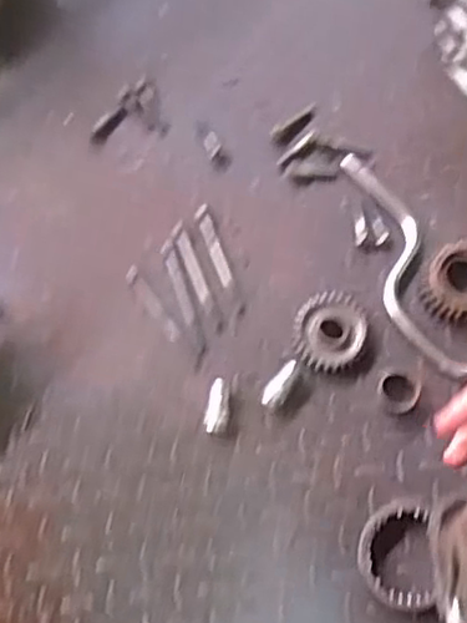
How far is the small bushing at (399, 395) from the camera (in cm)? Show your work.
Endpoints: (377, 389), (422, 389)
True size ≈ 3.9 cm
Size in the image = 422 - 377 = 45 px
Focal length ≈ 810 px
Depth = focal length · true size / size in the image = 810 · 3.9 / 45 = 70.2 cm
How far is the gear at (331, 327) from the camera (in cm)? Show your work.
Endpoints: (331, 290), (331, 373)
True size ≈ 7.4 cm
Size in the image = 373 - 290 = 83 px
Depth = focal length · true size / size in the image = 810 · 7.4 / 83 = 72.2 cm
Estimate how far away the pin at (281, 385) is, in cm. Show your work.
Endpoints: (298, 360), (266, 408)
True size ≈ 5.0 cm
Size in the image = √((298 - 266)² + (408 - 360)²) = 58 px
Depth = focal length · true size / size in the image = 810 · 5.0 / 58 = 69.8 cm
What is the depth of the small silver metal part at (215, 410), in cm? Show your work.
Endpoints: (223, 378), (214, 435)
True size ≈ 5.1 cm
Size in the image = √((223 - 214)² + (435 - 378)²) = 58 px
Depth = focal length · true size / size in the image = 810 · 5.1 / 58 = 71.2 cm
